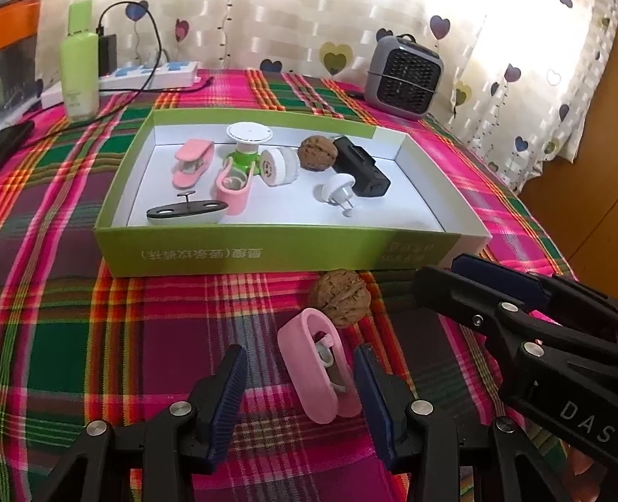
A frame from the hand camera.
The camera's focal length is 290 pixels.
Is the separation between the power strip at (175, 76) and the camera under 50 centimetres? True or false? true
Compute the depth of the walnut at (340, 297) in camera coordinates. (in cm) 13.2
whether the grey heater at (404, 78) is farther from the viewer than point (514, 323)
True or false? true
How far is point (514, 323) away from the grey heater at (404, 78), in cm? 43.0
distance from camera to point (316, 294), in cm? 13.4
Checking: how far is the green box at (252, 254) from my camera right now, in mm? 140
